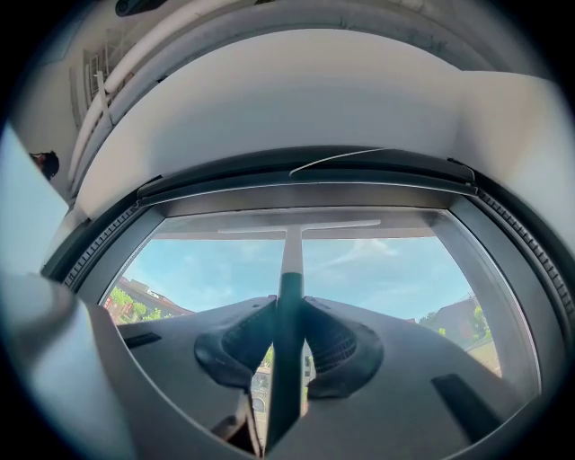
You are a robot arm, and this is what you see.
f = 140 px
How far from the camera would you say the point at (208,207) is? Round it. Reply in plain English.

That's 11 in.

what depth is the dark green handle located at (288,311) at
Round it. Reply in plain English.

Around 4 in.

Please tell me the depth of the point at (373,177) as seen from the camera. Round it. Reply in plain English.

Estimated at 6 in.

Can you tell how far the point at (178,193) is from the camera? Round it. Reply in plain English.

It's about 8 in away.

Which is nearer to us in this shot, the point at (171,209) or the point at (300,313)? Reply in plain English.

Should be the point at (300,313).

